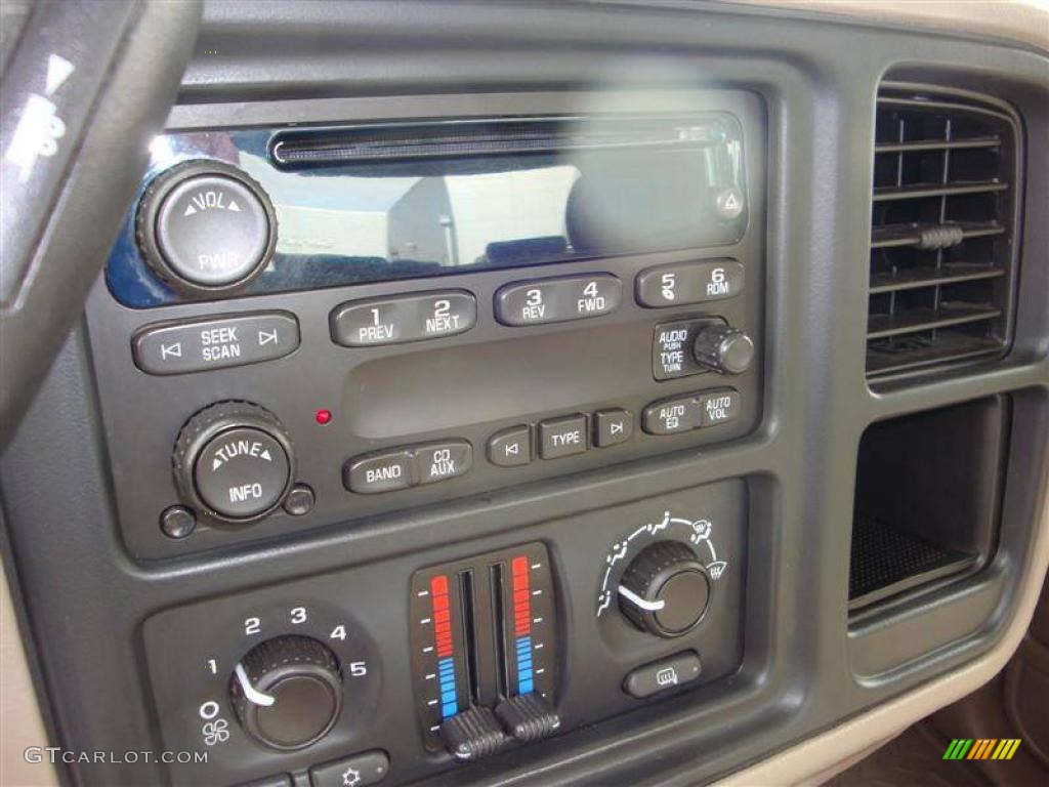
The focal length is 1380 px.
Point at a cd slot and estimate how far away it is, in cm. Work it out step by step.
Location: (491, 139)
Edges: (270, 149), (721, 127)
Apparent span = sqrt((721 - 270)^2 + (149 - 127)^2) = 452 px
Real span: about 12.0 cm
Distance = focal length * real span / apparent span = 1380 * 12.0 / 452 = 36.6 cm
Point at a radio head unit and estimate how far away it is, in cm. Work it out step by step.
Location: (423, 202)
Edges: (124, 233), (743, 170)
Apparent span = sqrt((743 - 124)^2 + (233 - 170)^2) = 622 px
Real span: about 16.2 cm
Distance = focal length * real span / apparent span = 1380 * 16.2 / 622 = 35.9 cm
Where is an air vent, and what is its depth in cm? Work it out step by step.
Location: (940, 229)
Edges: (933, 365), (949, 94)
Apparent span = sqrt((949 - 933)^2 + (365 - 94)^2) = 271 px
Real span: about 9.4 cm
Distance = focal length * real span / apparent span = 1380 * 9.4 / 271 = 47.9 cm
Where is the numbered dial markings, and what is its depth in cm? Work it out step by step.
Location: (269, 680)
Edges: (167, 731), (368, 647)
Apparent span = sqrt((368 - 167)^2 + (731 - 647)^2) = 218 px
Real span: about 5.8 cm
Distance = focal length * real span / apparent span = 1380 * 5.8 / 218 = 36.7 cm
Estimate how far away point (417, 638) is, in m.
0.392
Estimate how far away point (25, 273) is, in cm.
27.8
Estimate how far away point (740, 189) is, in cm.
40.2
